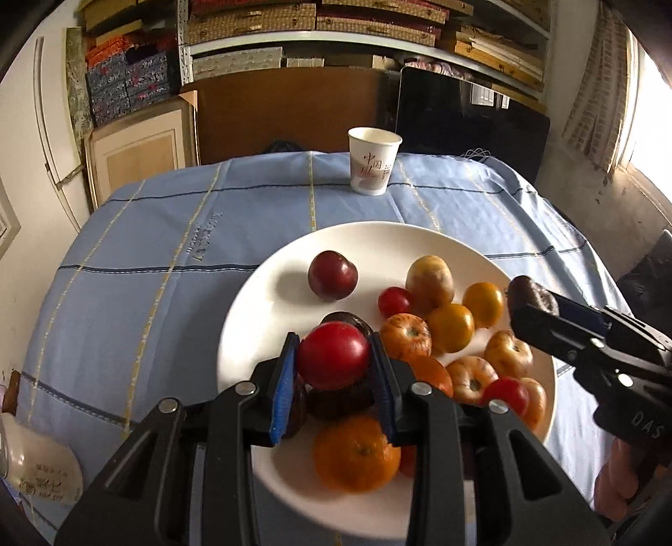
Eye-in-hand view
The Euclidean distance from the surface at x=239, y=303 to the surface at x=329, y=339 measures 0.092 m.
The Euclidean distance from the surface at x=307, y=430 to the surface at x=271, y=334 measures 0.076 m.
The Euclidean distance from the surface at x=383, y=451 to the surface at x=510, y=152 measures 1.508 m.
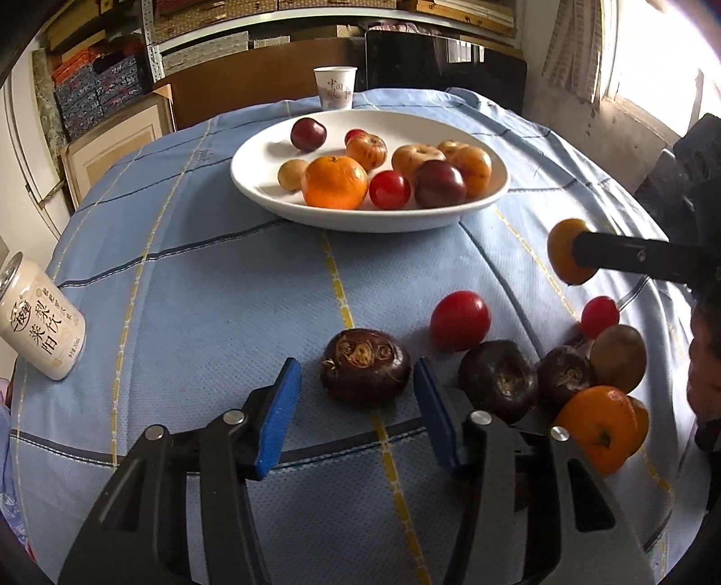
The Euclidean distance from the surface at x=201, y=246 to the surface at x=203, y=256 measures 0.014 m.
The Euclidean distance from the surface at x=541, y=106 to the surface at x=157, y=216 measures 1.823 m.
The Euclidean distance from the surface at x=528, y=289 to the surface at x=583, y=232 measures 0.072 m.
